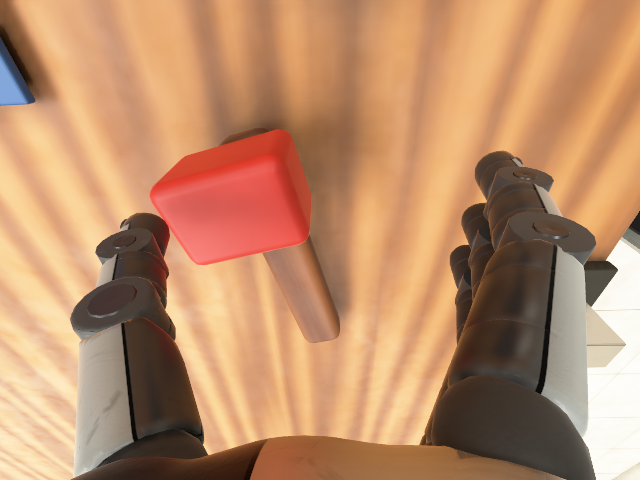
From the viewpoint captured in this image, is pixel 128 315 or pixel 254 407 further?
pixel 254 407

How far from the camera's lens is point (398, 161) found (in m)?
0.229

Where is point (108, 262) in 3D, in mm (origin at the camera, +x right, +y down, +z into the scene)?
(-73, 8, 103)

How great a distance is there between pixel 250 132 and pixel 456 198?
0.565ft

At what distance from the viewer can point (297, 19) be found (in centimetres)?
17.7

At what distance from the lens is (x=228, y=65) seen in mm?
191

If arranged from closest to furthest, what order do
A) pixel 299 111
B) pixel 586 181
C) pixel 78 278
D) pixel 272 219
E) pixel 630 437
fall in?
1. pixel 272 219
2. pixel 299 111
3. pixel 586 181
4. pixel 78 278
5. pixel 630 437

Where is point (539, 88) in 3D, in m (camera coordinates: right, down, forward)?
(0.147, -0.102, 0.199)

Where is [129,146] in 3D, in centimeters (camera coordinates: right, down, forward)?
(-14.3, -7.0, 22.2)

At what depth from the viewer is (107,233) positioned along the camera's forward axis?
26.8 cm

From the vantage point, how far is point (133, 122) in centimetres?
21.2

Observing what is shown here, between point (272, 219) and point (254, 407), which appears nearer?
point (272, 219)

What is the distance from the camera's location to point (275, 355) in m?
0.380

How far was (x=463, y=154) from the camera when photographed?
0.225 metres

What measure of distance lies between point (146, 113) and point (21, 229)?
176mm

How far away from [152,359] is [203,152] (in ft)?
0.449

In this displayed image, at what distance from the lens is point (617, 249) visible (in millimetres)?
1264

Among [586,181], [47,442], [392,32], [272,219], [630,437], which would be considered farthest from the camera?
[630,437]

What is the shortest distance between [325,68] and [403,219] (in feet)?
0.441

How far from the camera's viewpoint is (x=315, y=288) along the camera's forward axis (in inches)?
10.36

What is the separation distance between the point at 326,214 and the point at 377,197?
0.149ft

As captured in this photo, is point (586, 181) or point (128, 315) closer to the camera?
point (128, 315)

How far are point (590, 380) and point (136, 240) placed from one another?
8.747 ft
